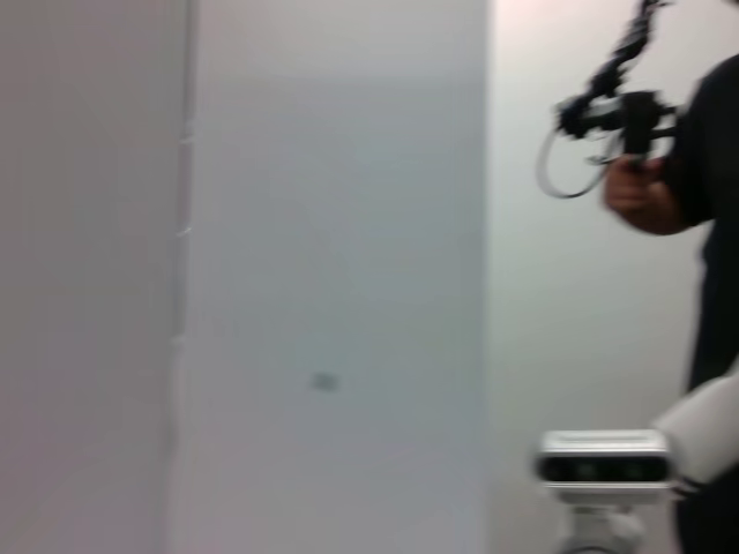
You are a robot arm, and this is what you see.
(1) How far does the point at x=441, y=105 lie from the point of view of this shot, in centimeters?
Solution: 85.4 centimeters from the camera.
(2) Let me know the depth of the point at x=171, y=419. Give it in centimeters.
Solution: The depth is 90.2 centimeters.
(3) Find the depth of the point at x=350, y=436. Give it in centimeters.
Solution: It's 86.7 centimeters away.
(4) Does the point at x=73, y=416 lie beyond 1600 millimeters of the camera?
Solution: nope
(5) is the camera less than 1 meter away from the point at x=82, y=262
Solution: yep
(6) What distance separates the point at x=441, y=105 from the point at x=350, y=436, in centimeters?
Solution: Best guess: 42.0 centimeters.
